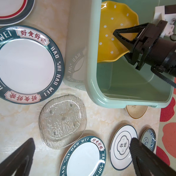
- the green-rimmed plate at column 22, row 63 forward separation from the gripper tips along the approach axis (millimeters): 189
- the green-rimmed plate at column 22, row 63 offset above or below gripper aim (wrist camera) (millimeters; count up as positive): 22
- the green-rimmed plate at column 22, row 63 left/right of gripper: left
